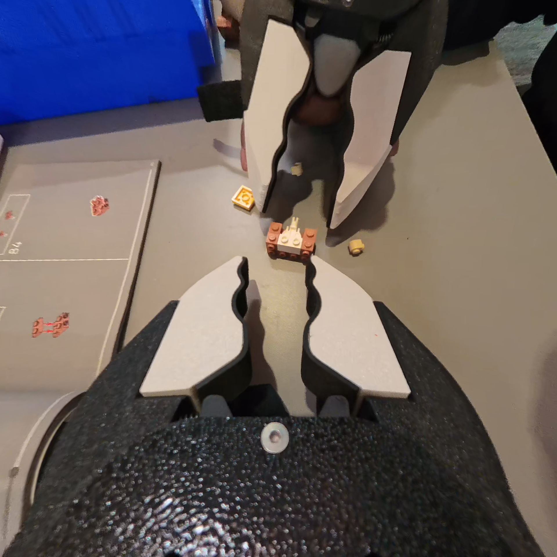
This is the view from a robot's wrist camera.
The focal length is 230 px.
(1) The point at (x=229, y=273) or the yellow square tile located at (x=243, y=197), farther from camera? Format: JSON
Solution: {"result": "yellow square tile located at (x=243, y=197)"}
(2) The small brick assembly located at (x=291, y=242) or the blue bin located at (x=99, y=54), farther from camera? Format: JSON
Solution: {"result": "blue bin"}
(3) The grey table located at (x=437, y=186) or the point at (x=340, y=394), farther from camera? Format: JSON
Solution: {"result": "grey table located at (x=437, y=186)"}
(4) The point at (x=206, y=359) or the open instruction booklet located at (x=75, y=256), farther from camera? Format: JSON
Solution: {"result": "open instruction booklet located at (x=75, y=256)"}
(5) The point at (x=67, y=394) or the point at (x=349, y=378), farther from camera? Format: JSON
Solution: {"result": "point at (x=67, y=394)"}
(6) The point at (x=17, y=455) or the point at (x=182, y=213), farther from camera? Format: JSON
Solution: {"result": "point at (x=182, y=213)"}
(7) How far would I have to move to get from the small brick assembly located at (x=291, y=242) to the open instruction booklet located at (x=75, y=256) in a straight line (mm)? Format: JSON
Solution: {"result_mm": 160}
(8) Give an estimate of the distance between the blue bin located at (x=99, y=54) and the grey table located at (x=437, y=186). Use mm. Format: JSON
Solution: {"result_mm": 289}
